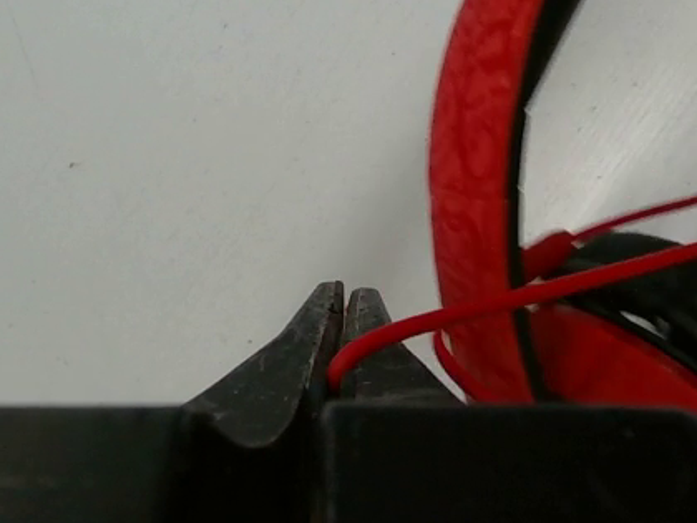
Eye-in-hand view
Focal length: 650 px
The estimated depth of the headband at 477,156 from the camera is 0.123 m.
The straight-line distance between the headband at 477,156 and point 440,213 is 0.018 m.
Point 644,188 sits 0.328 m from the camera.
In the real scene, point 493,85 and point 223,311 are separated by 0.321 m, point to point.
